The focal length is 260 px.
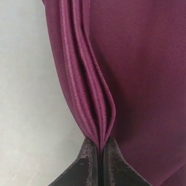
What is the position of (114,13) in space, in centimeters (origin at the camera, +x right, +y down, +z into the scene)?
(1.2, -4.5, 15.2)

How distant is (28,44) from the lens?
0.509 feet

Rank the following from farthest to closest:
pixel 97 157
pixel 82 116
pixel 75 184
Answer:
pixel 82 116 > pixel 97 157 > pixel 75 184

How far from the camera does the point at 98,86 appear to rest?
0.138 metres

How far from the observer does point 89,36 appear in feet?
0.494

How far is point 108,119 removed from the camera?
0.452ft

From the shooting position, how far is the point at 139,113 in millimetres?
150

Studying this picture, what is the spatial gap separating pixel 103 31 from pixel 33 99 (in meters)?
0.056

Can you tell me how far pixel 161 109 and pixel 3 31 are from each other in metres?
0.101

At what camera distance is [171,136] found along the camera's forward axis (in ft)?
0.492

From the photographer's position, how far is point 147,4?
15.4 centimetres

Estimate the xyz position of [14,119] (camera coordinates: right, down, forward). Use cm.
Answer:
(-4.5, 1.5, 15.3)

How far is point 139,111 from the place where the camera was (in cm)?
15.0

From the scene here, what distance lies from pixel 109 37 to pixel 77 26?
20 millimetres

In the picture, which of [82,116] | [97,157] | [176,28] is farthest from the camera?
[176,28]

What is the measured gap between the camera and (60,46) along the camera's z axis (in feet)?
0.477

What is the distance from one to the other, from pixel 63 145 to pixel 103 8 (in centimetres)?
8.2

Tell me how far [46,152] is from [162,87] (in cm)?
7.8

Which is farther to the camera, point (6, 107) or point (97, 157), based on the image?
point (6, 107)

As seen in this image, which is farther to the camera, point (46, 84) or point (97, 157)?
point (46, 84)

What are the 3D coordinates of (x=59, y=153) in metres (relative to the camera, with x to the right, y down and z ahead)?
(-0.020, 0.036, 0.154)

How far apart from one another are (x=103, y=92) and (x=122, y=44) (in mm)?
32

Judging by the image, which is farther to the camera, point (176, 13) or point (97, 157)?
point (176, 13)
